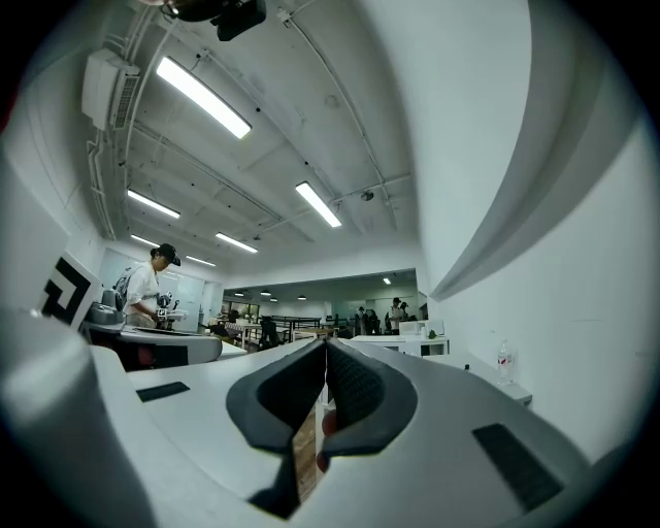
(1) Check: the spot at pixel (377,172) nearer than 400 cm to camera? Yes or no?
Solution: Yes.
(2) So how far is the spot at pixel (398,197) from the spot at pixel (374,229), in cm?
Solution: 136.6 cm.
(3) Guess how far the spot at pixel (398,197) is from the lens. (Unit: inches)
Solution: 93.5 in.
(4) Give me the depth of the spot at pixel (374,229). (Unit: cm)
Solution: 371.1 cm.
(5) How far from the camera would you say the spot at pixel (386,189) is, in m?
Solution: 2.305 m.
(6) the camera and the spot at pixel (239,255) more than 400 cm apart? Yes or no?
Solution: Yes.
